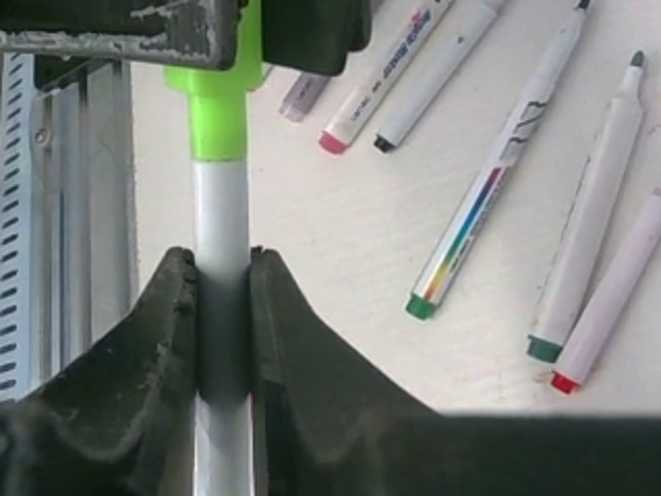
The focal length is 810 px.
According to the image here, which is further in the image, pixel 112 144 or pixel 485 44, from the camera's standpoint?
pixel 112 144

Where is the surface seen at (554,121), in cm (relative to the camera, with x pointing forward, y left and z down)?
(30.5, -8.2, -4.7)

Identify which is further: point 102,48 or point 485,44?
point 485,44

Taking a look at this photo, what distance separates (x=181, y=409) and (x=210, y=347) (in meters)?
0.034

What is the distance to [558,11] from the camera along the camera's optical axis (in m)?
0.312

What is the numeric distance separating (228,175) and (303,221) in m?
0.229

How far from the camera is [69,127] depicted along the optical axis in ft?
1.533

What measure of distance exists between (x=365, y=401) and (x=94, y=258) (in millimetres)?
374

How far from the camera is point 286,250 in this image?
14.13 inches

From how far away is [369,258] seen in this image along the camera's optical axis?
336 millimetres

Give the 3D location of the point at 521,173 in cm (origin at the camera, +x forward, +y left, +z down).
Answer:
(30.8, -7.0, -2.8)

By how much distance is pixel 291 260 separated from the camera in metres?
0.357

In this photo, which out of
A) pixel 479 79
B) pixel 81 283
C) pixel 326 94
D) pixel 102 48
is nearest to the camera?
pixel 102 48

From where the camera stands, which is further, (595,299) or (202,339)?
(595,299)

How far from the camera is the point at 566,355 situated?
28.0cm

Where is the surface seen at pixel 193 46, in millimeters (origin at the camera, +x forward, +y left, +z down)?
(104, 18, -27)

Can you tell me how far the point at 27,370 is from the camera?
441 mm

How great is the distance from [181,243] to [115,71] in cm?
12.9

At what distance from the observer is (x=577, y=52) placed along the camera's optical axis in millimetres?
305

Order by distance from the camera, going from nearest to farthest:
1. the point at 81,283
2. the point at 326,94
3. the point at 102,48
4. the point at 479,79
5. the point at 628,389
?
1. the point at 102,48
2. the point at 628,389
3. the point at 479,79
4. the point at 326,94
5. the point at 81,283

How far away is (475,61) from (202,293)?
0.226 m

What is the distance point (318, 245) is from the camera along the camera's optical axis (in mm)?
350

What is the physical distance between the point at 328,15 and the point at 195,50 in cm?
2.1
